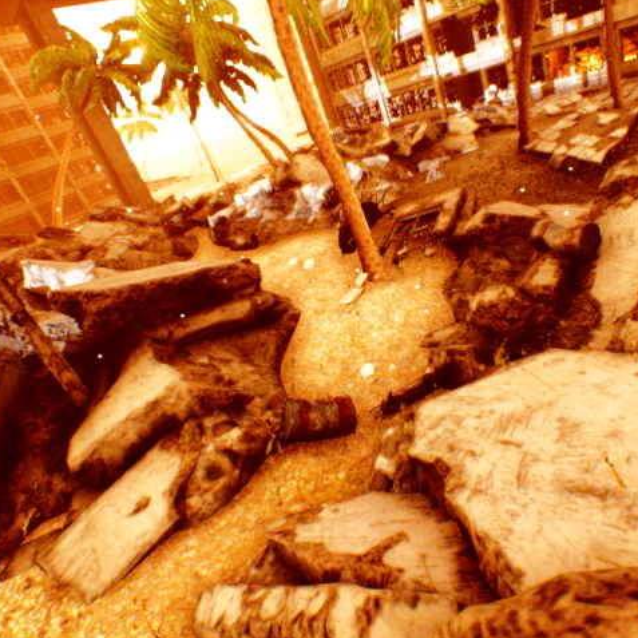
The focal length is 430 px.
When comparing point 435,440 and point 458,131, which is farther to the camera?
point 458,131

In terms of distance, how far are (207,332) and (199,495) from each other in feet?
10.4

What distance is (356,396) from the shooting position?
6815 millimetres

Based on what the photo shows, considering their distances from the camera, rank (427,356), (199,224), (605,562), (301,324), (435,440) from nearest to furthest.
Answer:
(605,562)
(435,440)
(427,356)
(301,324)
(199,224)

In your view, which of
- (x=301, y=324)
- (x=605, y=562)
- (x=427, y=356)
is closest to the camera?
(x=605, y=562)

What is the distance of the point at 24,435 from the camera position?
6.78 metres

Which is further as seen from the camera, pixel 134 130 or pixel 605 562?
pixel 134 130

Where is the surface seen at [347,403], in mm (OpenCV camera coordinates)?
(412, 1131, 6030)

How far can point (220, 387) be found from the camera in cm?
618

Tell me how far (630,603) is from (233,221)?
14697 millimetres

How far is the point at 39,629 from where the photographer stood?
4.55m

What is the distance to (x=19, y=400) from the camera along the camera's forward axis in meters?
7.10

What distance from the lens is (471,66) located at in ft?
78.5

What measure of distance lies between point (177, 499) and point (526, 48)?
15162mm

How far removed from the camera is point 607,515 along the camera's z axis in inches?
105

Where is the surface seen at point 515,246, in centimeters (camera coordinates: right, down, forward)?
(356, -132, 738)

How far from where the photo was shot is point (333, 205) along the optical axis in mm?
14857

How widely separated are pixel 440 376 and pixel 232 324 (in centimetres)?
391

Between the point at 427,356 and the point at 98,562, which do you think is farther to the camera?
the point at 427,356

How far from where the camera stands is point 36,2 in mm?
26250

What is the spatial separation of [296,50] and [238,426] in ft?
17.1

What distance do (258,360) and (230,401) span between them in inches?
59.6

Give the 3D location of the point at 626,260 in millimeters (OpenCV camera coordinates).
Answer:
(4197, -808, 5474)
